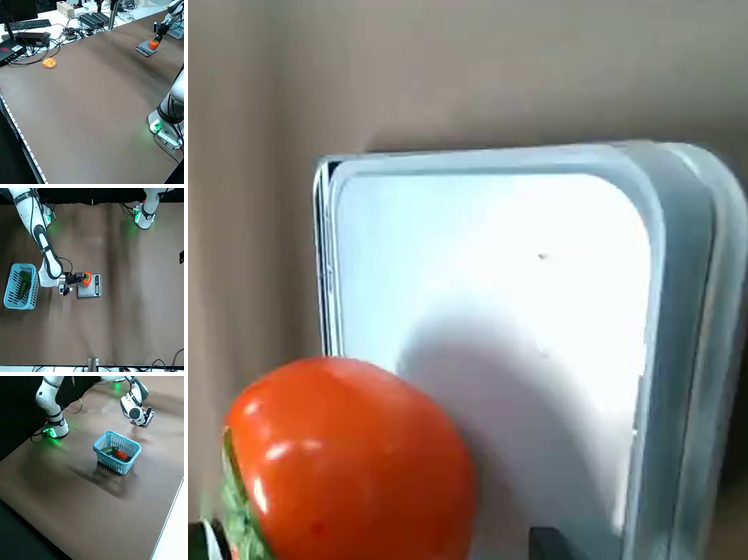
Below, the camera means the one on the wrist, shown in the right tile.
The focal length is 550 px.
How much should the claw move across and up or down to aim at the scale at pixel [516, 281]? I need it in centimeters.
Right by 4 centimetres, up by 7 centimetres

If I'm the end effector, what's the offset to the tomato at pixel [349, 507] from my fingertips? I need it in centimeters.
Left by 0 centimetres, up by 1 centimetre, back by 2 centimetres

